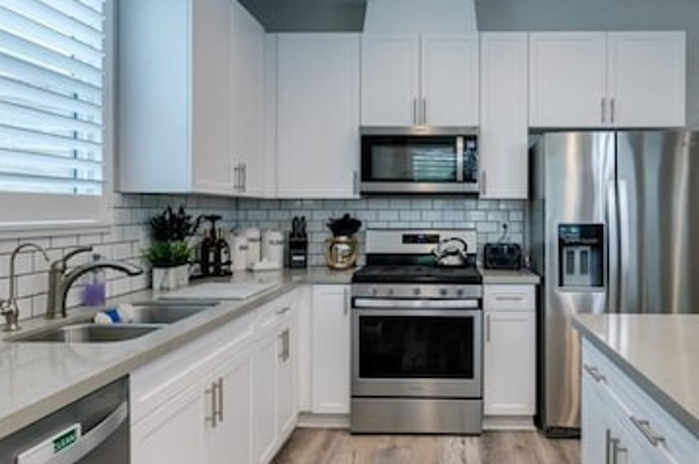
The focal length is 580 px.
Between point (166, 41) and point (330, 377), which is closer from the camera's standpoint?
point (166, 41)

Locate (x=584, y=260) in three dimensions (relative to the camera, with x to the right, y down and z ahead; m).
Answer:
(1.36, 0.16, 3.20)

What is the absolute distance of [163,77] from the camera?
8.79 ft

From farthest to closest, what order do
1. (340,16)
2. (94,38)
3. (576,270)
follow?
(340,16) > (576,270) > (94,38)

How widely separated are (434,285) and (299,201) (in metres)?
1.27

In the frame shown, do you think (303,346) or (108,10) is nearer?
(108,10)

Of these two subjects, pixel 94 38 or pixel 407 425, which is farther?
pixel 407 425

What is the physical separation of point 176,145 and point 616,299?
2.43 metres

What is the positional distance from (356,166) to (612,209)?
5.20 ft

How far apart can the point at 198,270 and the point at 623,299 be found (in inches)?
95.8

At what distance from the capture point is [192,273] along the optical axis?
3.45 metres

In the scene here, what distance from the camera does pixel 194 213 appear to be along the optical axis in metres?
3.55

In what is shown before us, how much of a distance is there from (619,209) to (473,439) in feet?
5.07

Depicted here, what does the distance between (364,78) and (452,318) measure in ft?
5.23

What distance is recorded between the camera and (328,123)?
3735 mm

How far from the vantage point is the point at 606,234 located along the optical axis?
314 centimetres

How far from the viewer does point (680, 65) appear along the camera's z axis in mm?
3330

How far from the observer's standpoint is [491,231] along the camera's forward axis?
3.87 m

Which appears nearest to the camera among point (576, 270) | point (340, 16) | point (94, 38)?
point (94, 38)

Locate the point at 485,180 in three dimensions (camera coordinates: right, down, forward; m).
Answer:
(0.87, -0.33, 3.58)

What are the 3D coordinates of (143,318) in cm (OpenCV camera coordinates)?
(-82, 35, 254)

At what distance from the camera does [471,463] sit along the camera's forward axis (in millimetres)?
2968

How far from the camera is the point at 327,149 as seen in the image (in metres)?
3.75
